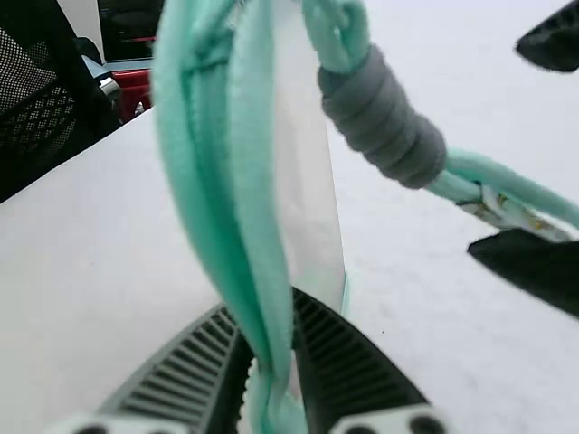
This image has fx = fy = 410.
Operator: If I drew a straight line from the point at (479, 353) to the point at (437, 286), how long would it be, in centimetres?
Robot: Straight line: 4 cm.
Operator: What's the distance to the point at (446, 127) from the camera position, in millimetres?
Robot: 336 mm, roughly.
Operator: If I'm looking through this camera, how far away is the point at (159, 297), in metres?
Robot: About 0.28 m from the camera.
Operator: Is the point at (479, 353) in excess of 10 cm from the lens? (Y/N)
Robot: Y.
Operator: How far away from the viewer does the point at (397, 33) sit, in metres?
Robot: It's 0.43 m away.
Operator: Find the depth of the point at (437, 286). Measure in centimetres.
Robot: Roughly 25 cm from the viewpoint.
